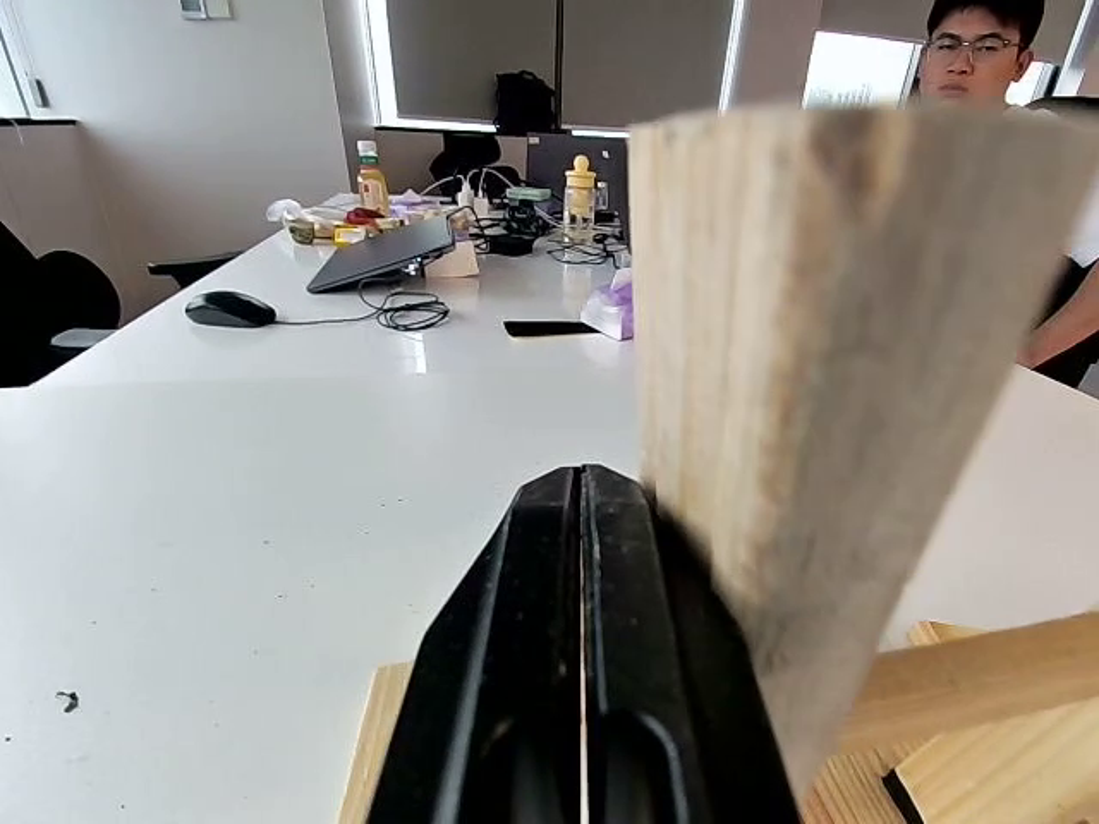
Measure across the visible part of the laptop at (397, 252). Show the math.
Real size ≈ 23.7 cm
Edges: (312, 281), (452, 234)
Size in pixels = sqrt((452 - 312)^2 + (281 - 234)^2) = 148 px
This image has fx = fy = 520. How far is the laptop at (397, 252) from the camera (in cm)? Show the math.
Distance from the camera = focal length * real size / size in pixels = 520 * 23.7 / 148 = 83.3 cm
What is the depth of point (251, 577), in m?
0.302
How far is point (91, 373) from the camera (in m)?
0.522
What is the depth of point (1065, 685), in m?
0.113
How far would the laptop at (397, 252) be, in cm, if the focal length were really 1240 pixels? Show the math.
Distance from the camera = focal length * real size / size in pixels = 1240 * 23.7 / 148 = 198.6 cm
